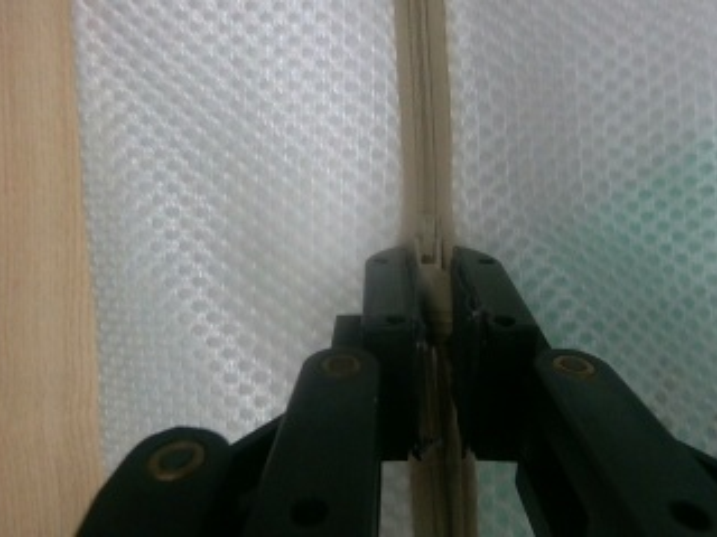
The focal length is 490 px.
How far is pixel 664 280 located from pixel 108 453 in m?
0.153

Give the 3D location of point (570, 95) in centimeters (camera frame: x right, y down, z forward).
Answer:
(5.2, -4.2, 11.6)

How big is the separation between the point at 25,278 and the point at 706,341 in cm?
17.5

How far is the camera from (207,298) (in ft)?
0.426

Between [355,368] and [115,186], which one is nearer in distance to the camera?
[355,368]

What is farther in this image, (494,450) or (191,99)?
(191,99)

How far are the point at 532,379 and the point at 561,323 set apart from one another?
3.4 centimetres

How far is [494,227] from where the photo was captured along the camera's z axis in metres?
0.100

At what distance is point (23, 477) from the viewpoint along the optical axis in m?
0.149

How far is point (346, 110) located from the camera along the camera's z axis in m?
0.122

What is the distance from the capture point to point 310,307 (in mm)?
113

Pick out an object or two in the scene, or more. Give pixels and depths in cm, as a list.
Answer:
- zipper (422, 110): 10.0 cm
- wooden strip (19, 278): 14.6 cm

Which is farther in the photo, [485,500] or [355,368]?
[485,500]

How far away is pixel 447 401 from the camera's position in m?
0.094

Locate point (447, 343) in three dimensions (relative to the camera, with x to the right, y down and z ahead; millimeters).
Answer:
(17, 15, 94)

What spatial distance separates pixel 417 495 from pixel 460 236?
0.173 ft

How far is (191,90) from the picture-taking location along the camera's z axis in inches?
4.96

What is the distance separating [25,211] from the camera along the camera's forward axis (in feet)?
0.474
